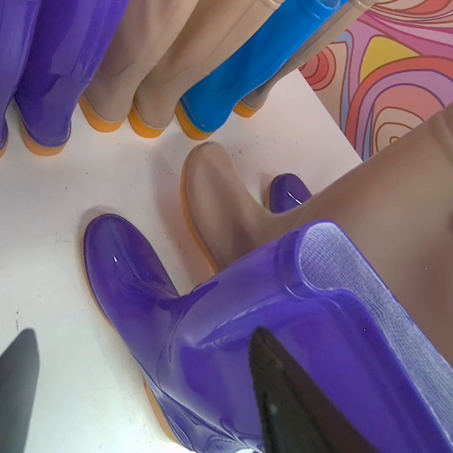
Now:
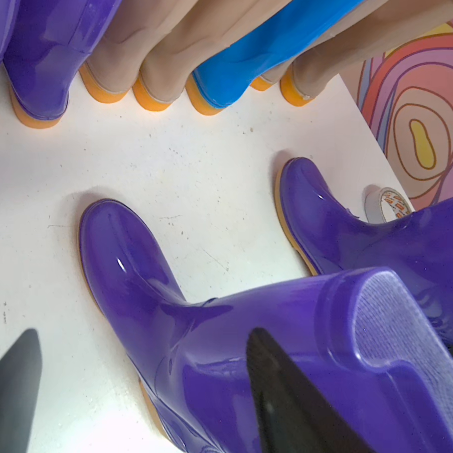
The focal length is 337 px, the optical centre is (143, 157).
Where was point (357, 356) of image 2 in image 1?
[305, 283]
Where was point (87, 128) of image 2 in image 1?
[88, 154]
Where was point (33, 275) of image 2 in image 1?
[43, 286]
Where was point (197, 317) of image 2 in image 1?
[188, 302]
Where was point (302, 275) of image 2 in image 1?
hidden
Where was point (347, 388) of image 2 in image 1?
[307, 322]
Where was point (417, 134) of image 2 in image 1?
hidden
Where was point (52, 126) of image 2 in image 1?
[57, 153]
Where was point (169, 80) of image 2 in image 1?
[160, 108]
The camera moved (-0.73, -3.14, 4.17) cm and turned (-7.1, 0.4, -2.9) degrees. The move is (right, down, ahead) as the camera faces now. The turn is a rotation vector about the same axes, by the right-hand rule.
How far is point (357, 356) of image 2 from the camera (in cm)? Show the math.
Same point in image 1: (305, 283)
Lens distortion: small, but non-square pixels can throw off triangulation
Depth by eye: about 13.1 cm
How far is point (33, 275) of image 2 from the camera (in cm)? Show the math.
Same point in image 1: (43, 286)
Lens distortion: small, but non-square pixels can throw off triangulation
Depth by eye: about 34.0 cm
